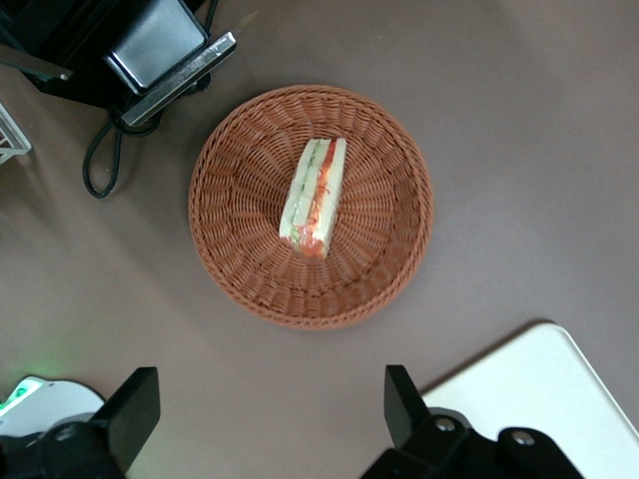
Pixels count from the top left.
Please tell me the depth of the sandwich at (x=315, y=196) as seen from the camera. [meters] about 0.414 m
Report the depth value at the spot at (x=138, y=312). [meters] about 0.564 m
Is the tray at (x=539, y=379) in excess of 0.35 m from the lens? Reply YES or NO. YES
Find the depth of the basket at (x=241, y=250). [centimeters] about 51.9 cm
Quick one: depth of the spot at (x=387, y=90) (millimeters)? about 484 mm
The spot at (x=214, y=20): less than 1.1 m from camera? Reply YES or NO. YES
